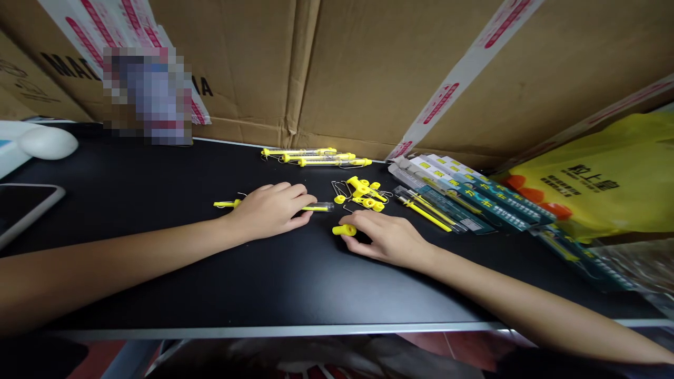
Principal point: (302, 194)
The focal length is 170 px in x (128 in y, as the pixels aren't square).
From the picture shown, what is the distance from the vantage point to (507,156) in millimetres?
424

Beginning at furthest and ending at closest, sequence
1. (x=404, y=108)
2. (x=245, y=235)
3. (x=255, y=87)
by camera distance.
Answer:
(x=404, y=108) → (x=255, y=87) → (x=245, y=235)

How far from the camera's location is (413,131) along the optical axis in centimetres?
35.5

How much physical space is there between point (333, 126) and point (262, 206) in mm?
269

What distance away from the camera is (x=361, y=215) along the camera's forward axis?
0.725 feet

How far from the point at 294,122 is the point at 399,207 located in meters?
0.301

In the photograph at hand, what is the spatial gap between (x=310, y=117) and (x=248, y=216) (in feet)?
0.902

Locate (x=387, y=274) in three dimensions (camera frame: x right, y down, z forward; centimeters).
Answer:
(11.9, 14.8, 23.9)

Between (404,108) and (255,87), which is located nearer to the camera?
(255,87)

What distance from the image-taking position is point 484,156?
1.369 ft

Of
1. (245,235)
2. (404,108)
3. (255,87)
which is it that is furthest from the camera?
(404,108)

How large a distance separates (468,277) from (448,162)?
0.292 metres

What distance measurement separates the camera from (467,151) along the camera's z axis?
40.2cm

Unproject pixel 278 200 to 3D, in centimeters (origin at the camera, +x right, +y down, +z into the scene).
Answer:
(-3.0, 1.1, 21.9)

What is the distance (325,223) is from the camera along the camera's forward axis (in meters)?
0.263

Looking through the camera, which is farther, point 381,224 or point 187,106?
point 187,106

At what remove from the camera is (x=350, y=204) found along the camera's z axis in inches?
12.23

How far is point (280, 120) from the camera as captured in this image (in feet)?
1.110

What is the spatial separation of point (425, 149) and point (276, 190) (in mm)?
380

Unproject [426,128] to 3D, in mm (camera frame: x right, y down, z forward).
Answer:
(251, -175, 347)

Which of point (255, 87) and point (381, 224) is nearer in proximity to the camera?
point (381, 224)

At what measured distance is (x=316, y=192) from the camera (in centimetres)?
31.6

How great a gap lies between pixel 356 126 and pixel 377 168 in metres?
0.131
